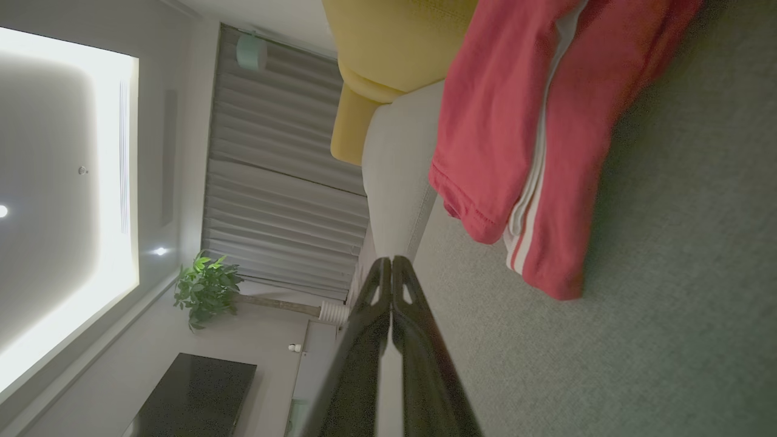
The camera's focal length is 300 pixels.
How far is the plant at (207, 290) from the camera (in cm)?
336.6
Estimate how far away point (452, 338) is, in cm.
27.1
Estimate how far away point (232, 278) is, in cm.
334.8
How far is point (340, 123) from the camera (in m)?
2.743
